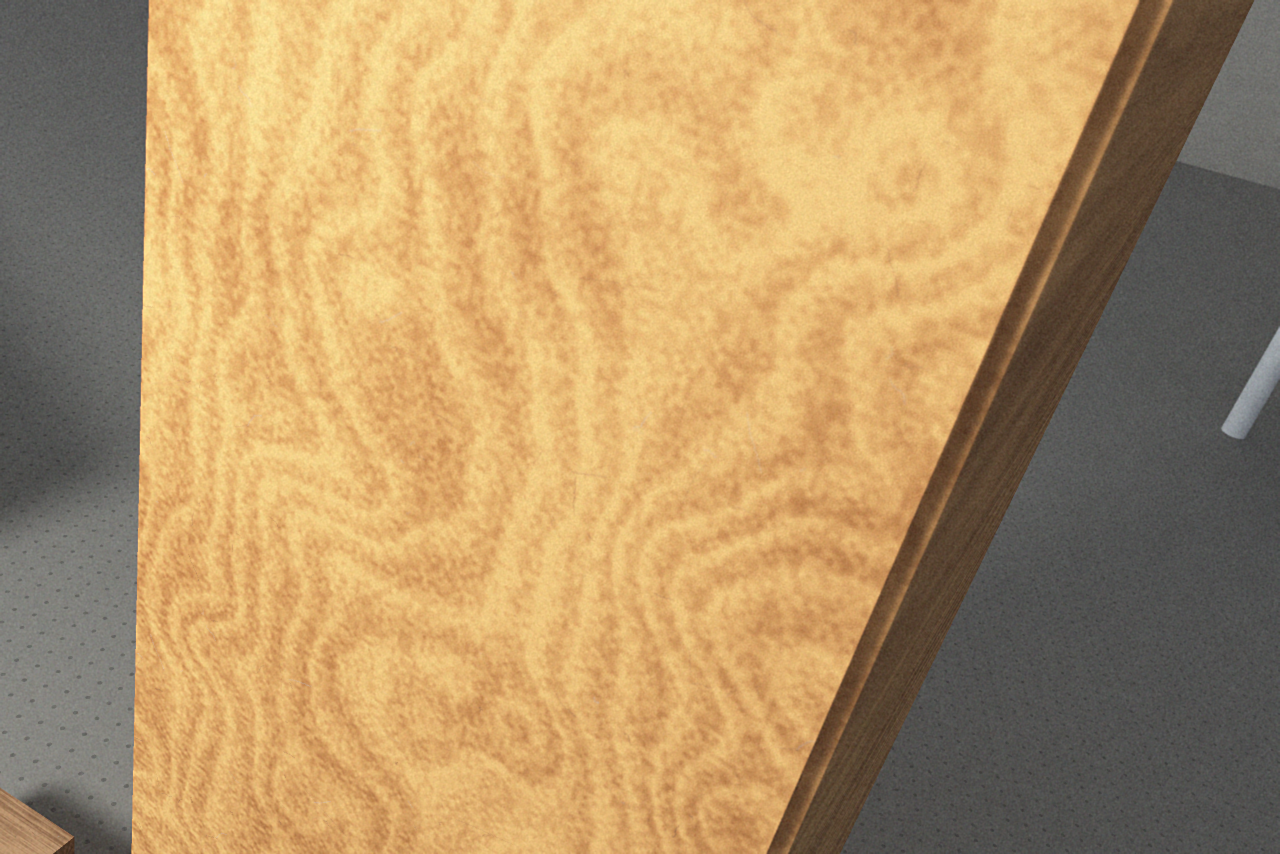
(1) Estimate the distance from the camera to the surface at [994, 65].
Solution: 15.4cm
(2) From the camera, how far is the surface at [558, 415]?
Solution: 21.2cm
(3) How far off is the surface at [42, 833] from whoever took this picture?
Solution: 49.0cm
